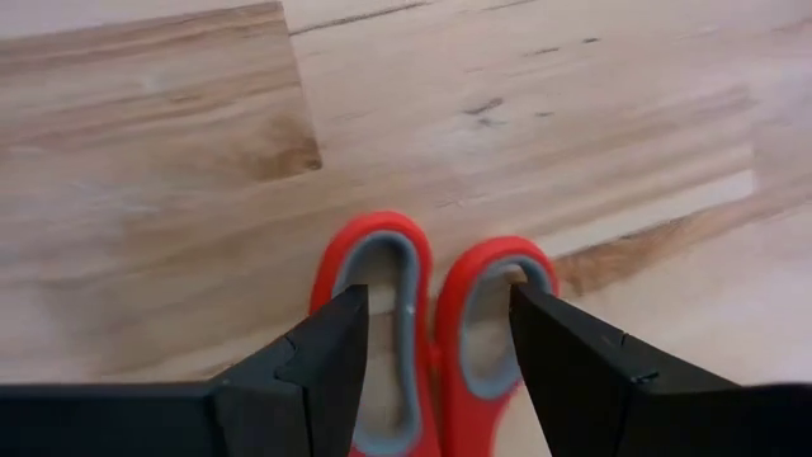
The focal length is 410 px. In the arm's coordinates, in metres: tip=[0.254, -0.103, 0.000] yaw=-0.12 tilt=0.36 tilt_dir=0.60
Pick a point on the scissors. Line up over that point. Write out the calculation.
Scissors: at (475, 395)
Going straight down, the gripper lands at: (437, 296)
Offset right in the picture ≈ 0.011 m
Offset up in the picture ≈ -0.030 m
Picture right, in the arm's axes = (cos(yaw), sin(yaw)) = (cos(-0.12), sin(-0.12)) = (0.993, -0.120)
Picture up, in the arm's axes = (-sin(yaw), cos(yaw)) = (0.120, 0.993)
Move = offset right × picture right + offset up × picture up = 0.011 × (0.993, -0.120) + (-0.030) × (0.120, 0.993) = (0.007, -0.031) m
Target = tip + move = (0.254, -0.103) + (0.007, -0.031) = (0.261, -0.134) m
Length of the move = √(0.007² + (-0.031)²) = 0.032 m
Lined up before the move (within 0.02 m)? 0.032 ≥ 0.02, so no
